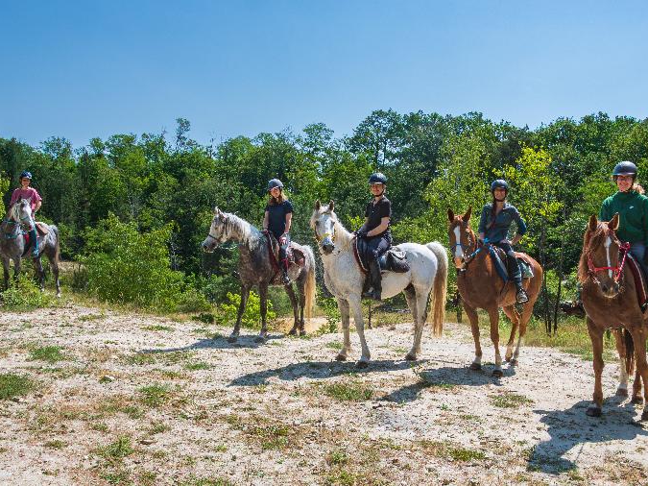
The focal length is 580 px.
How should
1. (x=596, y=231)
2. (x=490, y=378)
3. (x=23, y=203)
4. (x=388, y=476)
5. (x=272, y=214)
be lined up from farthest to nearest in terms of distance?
(x=23, y=203), (x=272, y=214), (x=490, y=378), (x=596, y=231), (x=388, y=476)

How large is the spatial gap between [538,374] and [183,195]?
5175cm

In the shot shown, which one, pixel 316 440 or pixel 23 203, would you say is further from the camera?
pixel 23 203

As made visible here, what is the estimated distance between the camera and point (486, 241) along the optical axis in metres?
10.2

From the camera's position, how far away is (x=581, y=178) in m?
41.1

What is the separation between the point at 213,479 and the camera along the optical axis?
19.8 ft

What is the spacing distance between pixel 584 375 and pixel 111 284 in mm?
21077

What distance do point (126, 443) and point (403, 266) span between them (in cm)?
582

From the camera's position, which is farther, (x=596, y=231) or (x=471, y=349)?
(x=471, y=349)

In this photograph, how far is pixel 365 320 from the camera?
22.4 metres

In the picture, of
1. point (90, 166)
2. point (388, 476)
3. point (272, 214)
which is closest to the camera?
point (388, 476)

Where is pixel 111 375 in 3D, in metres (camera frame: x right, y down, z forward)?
(-3.47, 2.17, 9.70)

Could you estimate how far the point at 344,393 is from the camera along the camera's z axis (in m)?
8.76

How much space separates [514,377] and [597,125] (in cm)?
4729

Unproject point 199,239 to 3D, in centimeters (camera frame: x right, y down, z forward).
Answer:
(-1142, -31, 5386)

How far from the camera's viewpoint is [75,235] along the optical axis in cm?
6254

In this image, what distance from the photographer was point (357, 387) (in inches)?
358

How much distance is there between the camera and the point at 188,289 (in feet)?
127

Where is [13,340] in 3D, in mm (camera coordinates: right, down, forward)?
(-6215, 1956, 11958)

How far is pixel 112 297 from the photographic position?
74.3 feet

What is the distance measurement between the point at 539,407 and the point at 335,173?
5403 cm

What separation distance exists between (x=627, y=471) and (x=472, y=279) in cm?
436

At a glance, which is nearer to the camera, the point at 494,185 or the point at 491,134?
the point at 494,185
